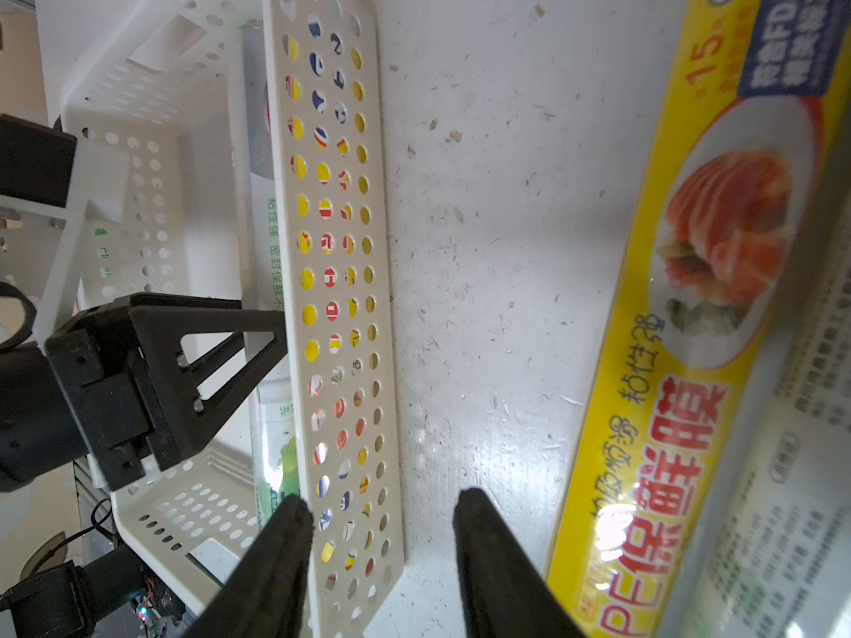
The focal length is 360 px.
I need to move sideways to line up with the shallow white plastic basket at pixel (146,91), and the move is 16.3 cm to the left.
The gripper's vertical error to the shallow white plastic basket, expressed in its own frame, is 10.6 cm up.
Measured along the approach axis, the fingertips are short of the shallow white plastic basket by 22.6 cm.
